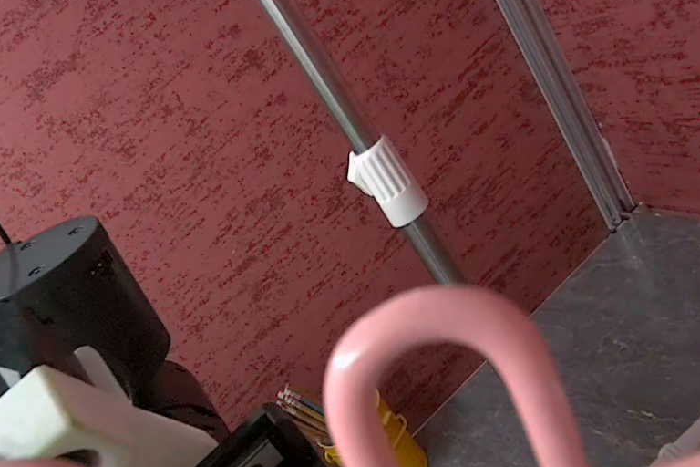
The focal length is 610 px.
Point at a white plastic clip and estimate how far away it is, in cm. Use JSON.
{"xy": [383, 180], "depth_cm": 38.0}
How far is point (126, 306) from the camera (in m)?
0.242
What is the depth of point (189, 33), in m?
0.695
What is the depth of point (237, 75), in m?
0.724
